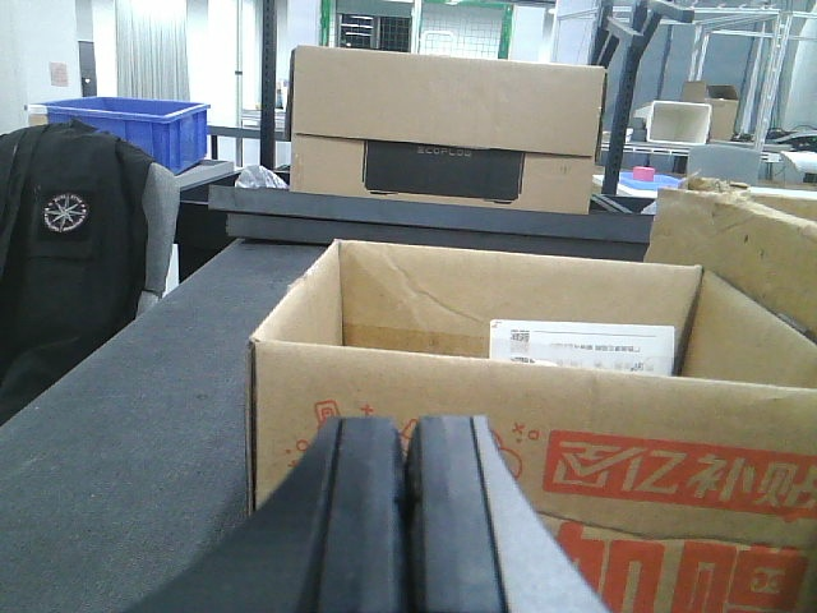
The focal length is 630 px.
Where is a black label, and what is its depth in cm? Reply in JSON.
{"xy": [443, 171], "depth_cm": 98.8}
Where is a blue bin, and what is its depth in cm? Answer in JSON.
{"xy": [129, 128], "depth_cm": 156.4}
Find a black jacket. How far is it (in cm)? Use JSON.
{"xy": [70, 256], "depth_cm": 108.5}
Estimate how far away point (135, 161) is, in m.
1.175
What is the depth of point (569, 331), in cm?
34.7
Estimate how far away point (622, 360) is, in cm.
34.7
